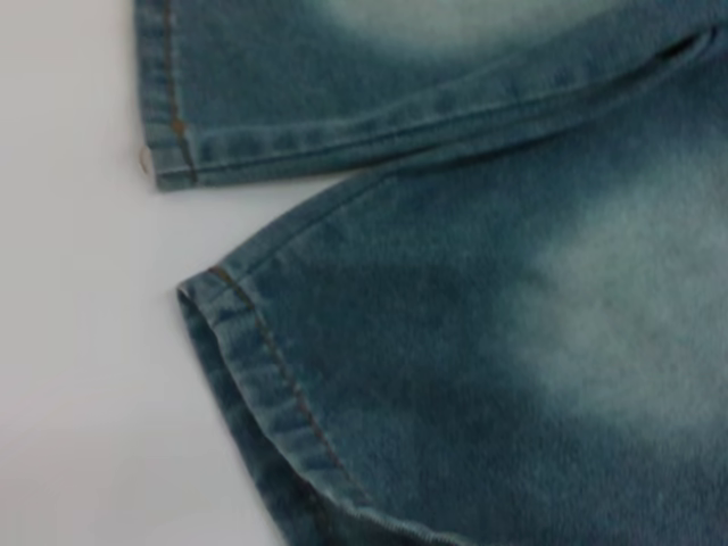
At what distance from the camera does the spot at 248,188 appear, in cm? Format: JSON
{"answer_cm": 28.7}
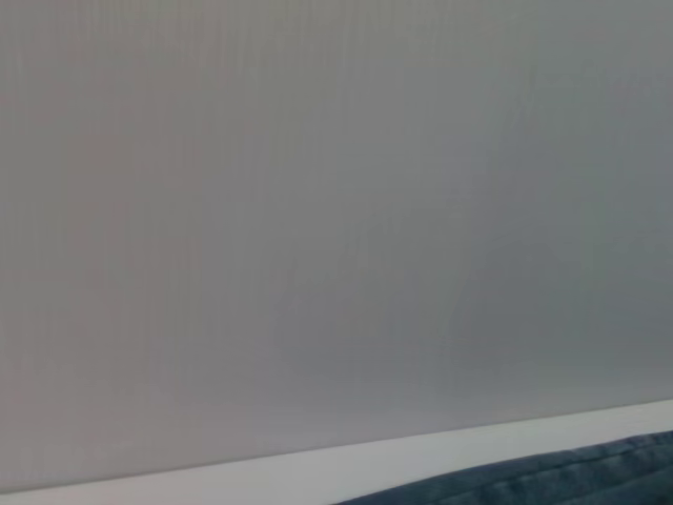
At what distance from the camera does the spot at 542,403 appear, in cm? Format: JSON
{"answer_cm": 45.0}
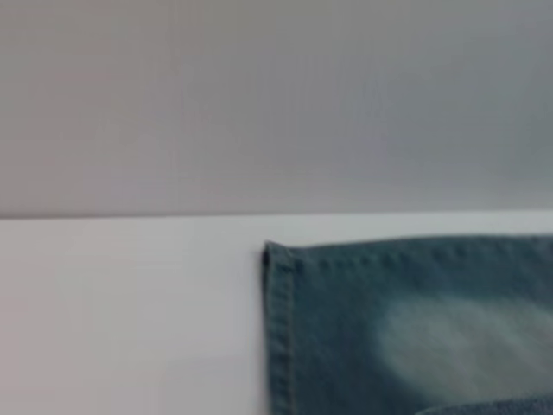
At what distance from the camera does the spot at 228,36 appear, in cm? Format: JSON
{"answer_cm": 37.8}
